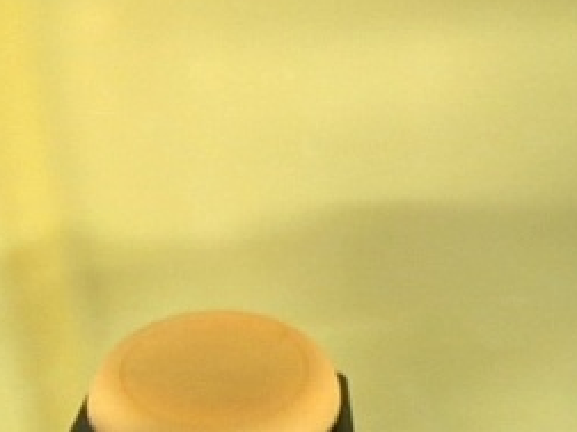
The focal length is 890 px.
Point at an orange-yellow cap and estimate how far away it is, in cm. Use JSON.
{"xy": [211, 401], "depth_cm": 13.6}
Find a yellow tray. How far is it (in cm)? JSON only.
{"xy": [445, 97], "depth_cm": 22.1}
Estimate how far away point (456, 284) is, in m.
0.24
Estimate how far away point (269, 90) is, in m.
0.22
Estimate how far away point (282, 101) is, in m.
0.22
